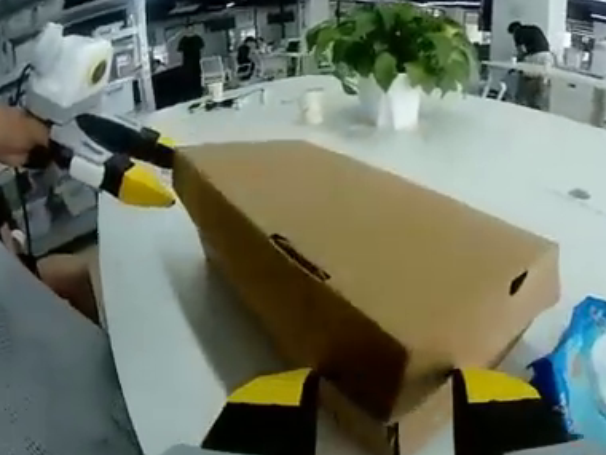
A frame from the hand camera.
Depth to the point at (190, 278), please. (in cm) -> Looks like 34.5 cm.
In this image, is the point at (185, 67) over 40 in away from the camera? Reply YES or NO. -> YES
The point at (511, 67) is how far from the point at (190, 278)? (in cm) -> Best guess: 361.2 cm.
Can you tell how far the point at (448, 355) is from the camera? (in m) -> The camera is 0.095 m from the point at (448, 355).
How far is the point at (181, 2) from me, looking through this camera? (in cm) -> Roughly 518.8 cm.
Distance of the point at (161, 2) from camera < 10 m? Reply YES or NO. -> YES
